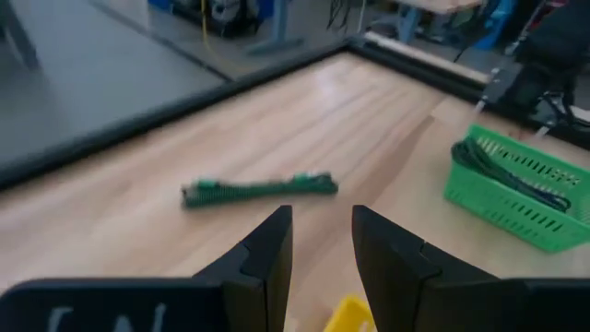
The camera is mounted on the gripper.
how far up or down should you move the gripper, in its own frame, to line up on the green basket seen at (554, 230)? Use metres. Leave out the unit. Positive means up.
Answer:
-0.107
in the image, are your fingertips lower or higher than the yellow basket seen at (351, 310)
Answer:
Higher.
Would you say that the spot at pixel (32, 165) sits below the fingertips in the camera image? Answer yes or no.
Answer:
No.
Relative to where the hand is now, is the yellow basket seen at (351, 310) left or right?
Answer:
right
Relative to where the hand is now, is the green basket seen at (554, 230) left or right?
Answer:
right
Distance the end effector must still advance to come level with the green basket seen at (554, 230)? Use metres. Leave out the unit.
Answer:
0.167
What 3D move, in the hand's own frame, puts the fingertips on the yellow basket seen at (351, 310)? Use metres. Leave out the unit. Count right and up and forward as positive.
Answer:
[0.026, -0.100, 0.057]
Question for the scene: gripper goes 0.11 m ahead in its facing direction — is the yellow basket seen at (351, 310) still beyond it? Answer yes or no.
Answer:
No.
